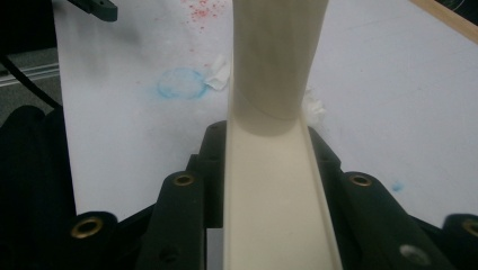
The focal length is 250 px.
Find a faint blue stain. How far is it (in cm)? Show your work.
Location: (182, 86)
Endpoints: (159, 82), (205, 84)
Apparent size = sqrt((205 - 159)^2 + (84 - 82)^2) = 46 px
Real size ≈ 4.5 cm
Depth = focal length * real size / apparent size = 250 * 4.5 / 46 = 24.5 cm
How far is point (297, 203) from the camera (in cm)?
7.1
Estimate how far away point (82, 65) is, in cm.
24.4
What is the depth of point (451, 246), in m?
0.058
